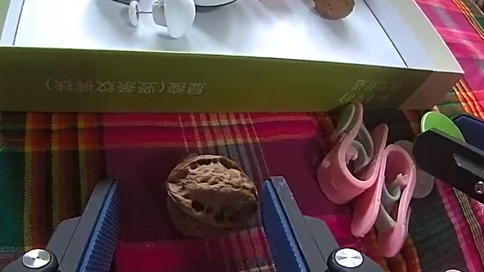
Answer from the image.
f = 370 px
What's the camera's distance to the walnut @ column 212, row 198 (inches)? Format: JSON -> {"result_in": 4.3}
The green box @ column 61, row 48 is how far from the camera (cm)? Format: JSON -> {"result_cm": 11.4}
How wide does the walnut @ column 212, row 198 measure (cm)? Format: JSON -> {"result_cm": 2.9}
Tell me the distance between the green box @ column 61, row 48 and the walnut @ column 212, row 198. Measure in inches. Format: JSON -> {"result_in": 2.6}
